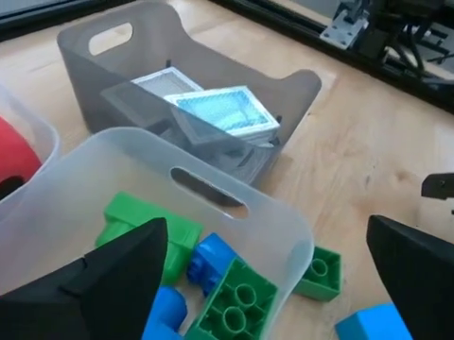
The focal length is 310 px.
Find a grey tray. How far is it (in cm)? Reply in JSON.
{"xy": [160, 47], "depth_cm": 33.9}
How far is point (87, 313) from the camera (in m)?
0.06
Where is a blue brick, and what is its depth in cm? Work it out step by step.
Pixel: (214, 254)
Edges: (191, 282), (226, 242)
Span in the image = √((226 − 191)² + (282 − 242)²) = 53 px
Real span ≈ 3.6 cm
Depth = focal length × real span / span in the image = 310 × 3.6 / 53 = 21.1 cm
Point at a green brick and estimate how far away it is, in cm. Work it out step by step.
Pixel: (320, 284)
Edges: (314, 298), (330, 251)
Span in the image = √((330 − 314)² + (298 − 251)²) = 50 px
Real span ≈ 3.7 cm
Depth = focal length × real span / span in the image = 310 × 3.7 / 50 = 22.9 cm
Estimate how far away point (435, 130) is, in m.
0.44
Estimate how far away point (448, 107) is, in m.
0.48
